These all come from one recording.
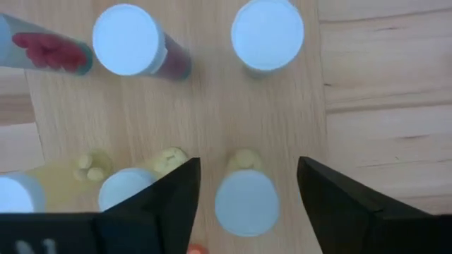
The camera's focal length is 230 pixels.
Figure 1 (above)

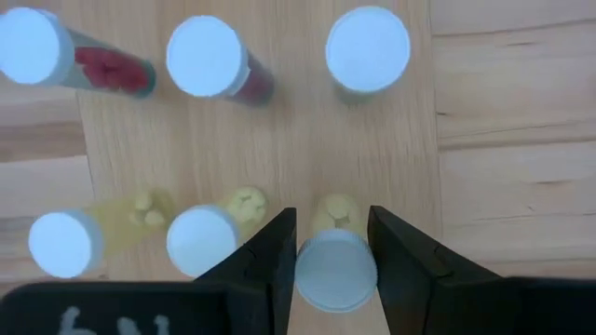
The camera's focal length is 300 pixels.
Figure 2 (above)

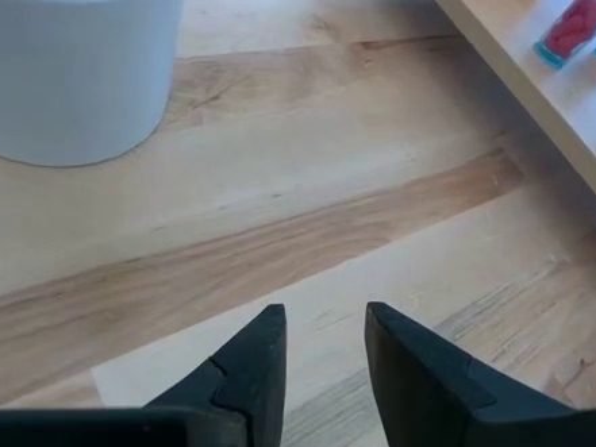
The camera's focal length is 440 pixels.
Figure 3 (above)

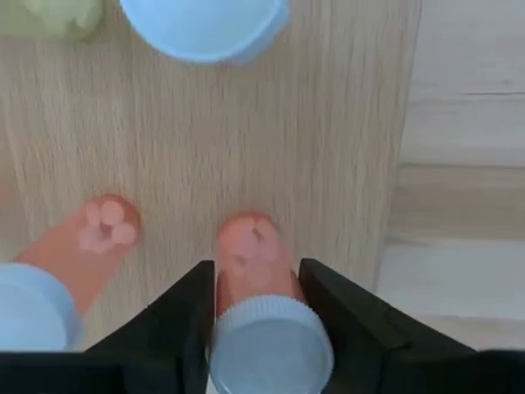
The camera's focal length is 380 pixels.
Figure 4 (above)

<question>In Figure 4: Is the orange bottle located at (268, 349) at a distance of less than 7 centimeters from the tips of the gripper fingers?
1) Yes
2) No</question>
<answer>1</answer>
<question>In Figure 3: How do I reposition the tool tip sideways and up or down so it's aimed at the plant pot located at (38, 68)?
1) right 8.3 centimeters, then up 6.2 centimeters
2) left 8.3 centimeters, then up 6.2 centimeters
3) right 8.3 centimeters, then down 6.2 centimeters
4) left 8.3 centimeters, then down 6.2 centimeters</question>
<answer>2</answer>
